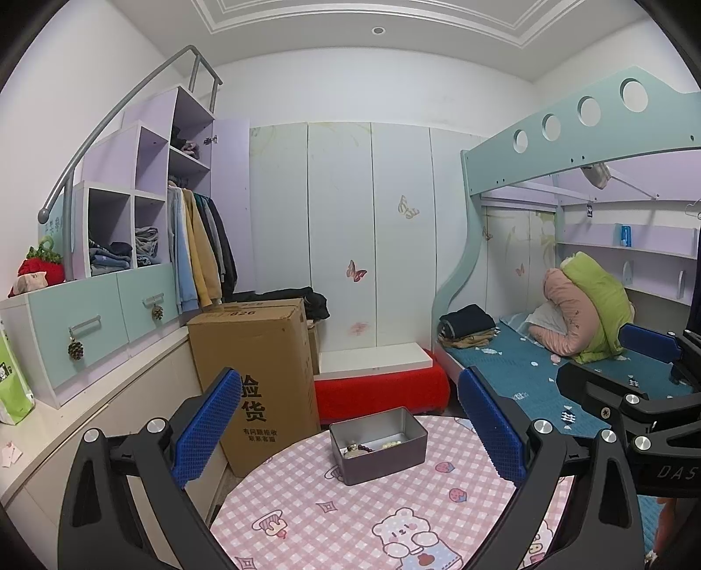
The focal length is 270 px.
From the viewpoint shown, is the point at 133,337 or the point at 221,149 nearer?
the point at 133,337

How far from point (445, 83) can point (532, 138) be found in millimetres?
1067

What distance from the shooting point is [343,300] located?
169.9 centimetres

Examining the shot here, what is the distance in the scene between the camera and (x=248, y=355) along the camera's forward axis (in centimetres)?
94.2

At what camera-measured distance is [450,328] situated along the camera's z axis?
1512 mm

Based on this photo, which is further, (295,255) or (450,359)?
(295,255)

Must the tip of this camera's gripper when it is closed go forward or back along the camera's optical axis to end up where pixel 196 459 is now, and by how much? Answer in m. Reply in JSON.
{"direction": "back", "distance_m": 0.064}

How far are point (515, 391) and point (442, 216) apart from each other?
1.153m

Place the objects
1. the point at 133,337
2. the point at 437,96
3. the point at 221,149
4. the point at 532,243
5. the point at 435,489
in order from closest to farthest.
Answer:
the point at 435,489 → the point at 133,337 → the point at 221,149 → the point at 437,96 → the point at 532,243

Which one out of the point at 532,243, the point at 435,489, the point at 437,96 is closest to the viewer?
the point at 435,489

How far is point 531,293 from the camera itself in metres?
1.786

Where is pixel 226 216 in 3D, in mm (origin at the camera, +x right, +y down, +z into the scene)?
(-749, -460, 1449)

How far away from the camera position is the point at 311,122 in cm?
147.2

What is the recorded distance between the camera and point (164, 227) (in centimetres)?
95.5

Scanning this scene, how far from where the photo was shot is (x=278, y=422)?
101.1 cm

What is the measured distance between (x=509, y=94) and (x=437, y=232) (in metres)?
1.491

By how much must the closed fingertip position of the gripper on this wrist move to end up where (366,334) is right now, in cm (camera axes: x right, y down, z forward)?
(9.5, 22.7, 162.2)

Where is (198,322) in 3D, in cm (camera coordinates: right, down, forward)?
(-59.2, 10.9, 92.0)

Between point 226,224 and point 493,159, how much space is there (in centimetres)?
159.1

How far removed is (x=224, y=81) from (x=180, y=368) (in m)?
1.894

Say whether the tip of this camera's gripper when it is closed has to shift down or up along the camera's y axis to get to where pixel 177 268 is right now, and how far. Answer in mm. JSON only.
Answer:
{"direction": "up", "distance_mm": 143}

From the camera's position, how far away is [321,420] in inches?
55.90

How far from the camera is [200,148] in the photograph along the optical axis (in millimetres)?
1331

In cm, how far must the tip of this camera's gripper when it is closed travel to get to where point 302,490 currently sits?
35.9

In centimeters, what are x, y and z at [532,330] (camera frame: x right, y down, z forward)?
(114.4, 23.2, 143.3)

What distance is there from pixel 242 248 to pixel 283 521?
1478mm

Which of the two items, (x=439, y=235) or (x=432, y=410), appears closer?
(x=432, y=410)
